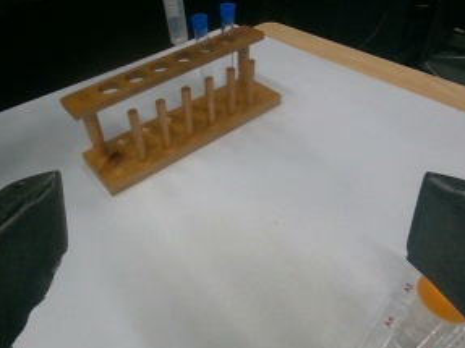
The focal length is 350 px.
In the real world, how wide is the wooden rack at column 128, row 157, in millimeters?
I'd estimate 103 millimeters.
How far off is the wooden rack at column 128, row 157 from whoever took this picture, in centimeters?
36.9 centimeters or so.
